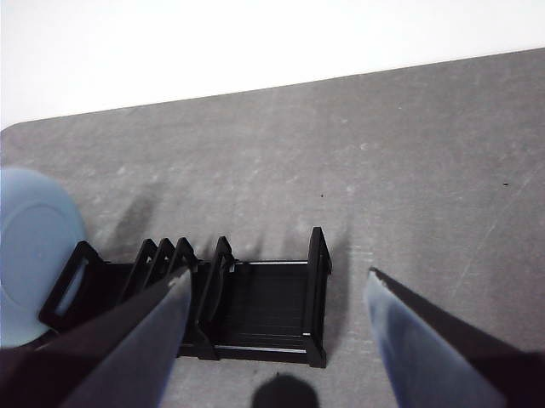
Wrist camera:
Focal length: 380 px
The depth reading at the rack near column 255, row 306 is 44.1 centimeters.
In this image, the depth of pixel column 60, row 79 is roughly 80.8 centimeters.
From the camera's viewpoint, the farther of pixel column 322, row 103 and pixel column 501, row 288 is pixel column 322, row 103.
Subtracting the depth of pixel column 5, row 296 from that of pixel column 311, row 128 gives 26.5 centimeters.
